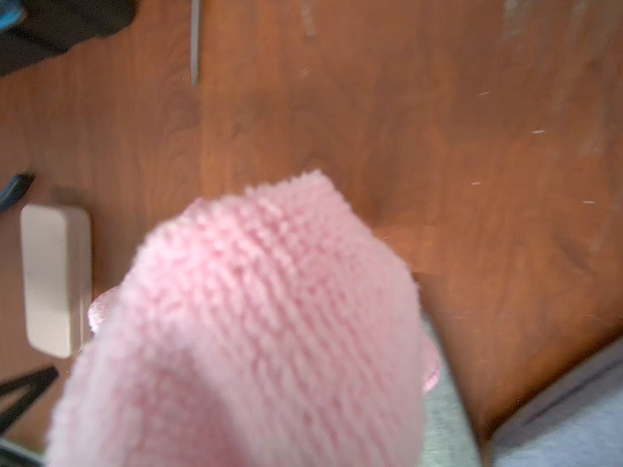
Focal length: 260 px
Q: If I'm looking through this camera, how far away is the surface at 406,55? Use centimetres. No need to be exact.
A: 20 cm
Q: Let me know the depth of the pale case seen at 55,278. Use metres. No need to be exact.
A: 0.27 m
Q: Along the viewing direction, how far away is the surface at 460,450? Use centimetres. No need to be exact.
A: 20 cm
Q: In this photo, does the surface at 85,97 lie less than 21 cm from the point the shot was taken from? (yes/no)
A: No
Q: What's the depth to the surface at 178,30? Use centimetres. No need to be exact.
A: 23 cm
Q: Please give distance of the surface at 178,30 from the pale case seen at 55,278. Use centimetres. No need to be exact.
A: 28 cm
